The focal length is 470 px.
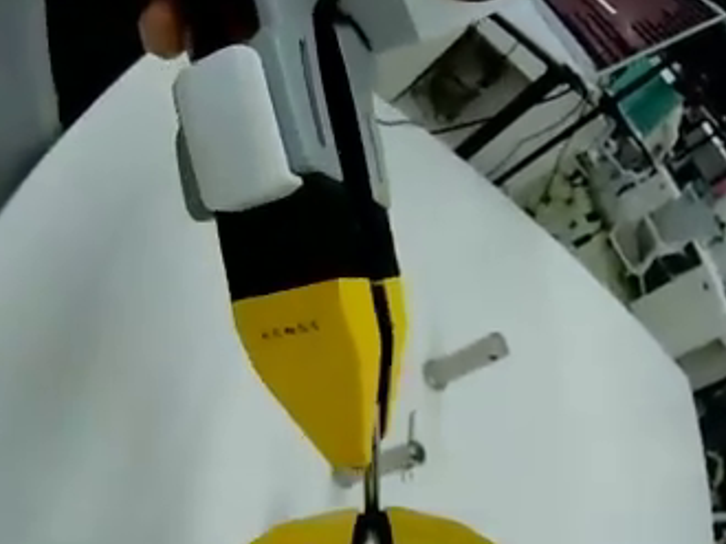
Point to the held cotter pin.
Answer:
(372,487)

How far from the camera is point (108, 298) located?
219 mm

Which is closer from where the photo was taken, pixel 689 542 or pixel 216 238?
pixel 216 238

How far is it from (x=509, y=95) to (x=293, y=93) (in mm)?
2137

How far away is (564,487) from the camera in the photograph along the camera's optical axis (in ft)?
1.260

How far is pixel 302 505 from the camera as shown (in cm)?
22.9

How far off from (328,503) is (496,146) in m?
2.110

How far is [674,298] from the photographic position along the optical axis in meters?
2.967

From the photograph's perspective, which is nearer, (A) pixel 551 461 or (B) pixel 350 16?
(B) pixel 350 16

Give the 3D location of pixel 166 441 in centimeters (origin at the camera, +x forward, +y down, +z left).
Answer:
(20.3, 8.1, 9.6)

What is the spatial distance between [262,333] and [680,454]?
34.91 inches

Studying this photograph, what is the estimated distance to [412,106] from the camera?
2396mm

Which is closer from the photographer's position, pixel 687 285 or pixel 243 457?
pixel 243 457

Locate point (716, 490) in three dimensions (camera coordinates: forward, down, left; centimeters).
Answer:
(307.0, 195.8, -331.9)

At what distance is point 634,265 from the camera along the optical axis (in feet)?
7.229

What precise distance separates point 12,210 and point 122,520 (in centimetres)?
17.2

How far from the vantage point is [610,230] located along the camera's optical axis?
7.201 feet

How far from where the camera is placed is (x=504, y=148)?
2.102 meters
